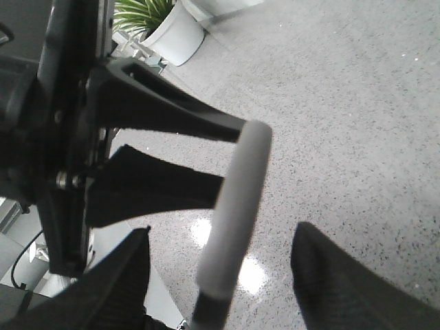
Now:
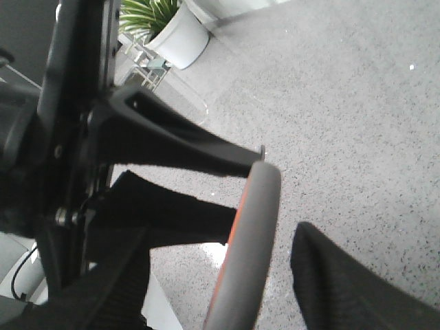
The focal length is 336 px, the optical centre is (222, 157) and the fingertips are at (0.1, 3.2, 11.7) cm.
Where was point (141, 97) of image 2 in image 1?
[137, 68]
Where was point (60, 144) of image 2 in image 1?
[60, 109]
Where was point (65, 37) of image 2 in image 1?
[64, 5]
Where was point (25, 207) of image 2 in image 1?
[27, 168]
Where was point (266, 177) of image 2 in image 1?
[256, 131]
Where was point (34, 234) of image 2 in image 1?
[35, 197]
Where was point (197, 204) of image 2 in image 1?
[193, 174]
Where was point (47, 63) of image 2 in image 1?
[46, 31]
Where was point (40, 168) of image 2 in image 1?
[41, 130]
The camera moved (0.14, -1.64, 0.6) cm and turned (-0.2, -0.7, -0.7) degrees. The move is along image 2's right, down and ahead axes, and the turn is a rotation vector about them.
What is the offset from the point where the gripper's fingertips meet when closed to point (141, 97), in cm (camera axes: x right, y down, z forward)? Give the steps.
Same point in image 1: (137, 68)
Lens distortion: small
Corrected for the turn = (137, 68) rotated by (0.2, 0.7, 0.7) degrees = (142, 66)
Parallax in y = 66 - 97 = -31 px
Pixels from centre = 66 - 157 = -91 px
Depth = (focal length × move down - pixels from centre × move ahead) / parallax = (336 × (-1.64) - (-91) × 0.6) / (-31) = (-551.04 - (-54.6)) / (-31) = -496.44 / (-31) = 16.0 cm
Right of the camera = (x - centre x) × depth / focal length = (141 - 222) × 16.0 / 336 = -3.9 cm
Down from the camera = (y - centre y) × depth / focal length = (97 - 157) × 16.0 / 336 = -2.9 cm
From the fingertips = (right, down, depth) - fingertips = (-3.9, -2.9, 16.0) - (0.1, 3.2, 11.7) = (-4.0, -6.1, 4.3) cm
If I closed now, would that point be between the fingertips? no
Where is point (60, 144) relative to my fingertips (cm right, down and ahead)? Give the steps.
Same point in image 1: (60, 109)
Lens distortion: small
Corrected for the turn = (60, 109) rotated by (0.2, 0.7, 0.7) degrees = (66, 106)
Parallax in y = 106 - 144 = -38 px
Pixels from centre = 106 - 157 = -51 px
Depth = (focal length × move down - pixels from centre × move ahead) / parallax = (336 × (-1.64) - (-51) × 0.6) / (-38) = (-551.04 - (-30.6)) / (-38) = -520.44 / (-38) = 13.7 cm
Right of the camera = (x - centre x) × depth / focal length = (60 - 222) × 13.7 / 336 = -6.6 cm
Down from the camera = (y - centre y) × depth / focal length = (144 - 157) × 13.7 / 336 = -0.5 cm
From the fingertips = (right, down, depth) - fingertips = (-6.6, -0.5, 13.7) - (0.1, 3.2, 11.7) = (-6.7, -3.7, 2.0) cm
If I closed now, would that point be between the fingertips? no
